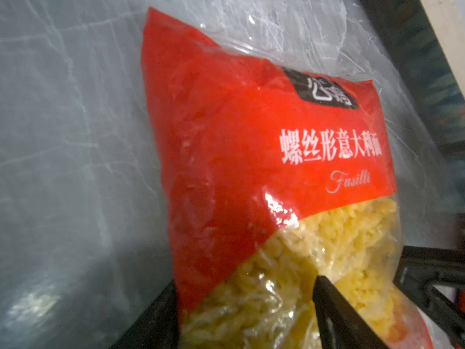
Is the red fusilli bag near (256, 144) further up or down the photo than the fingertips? up
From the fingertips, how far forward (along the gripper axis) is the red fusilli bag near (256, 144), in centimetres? 1.0 centimetres
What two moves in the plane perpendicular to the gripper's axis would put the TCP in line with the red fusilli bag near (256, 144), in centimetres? right by 0.2 centimetres, then up by 6.4 centimetres
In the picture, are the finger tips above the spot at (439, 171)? no
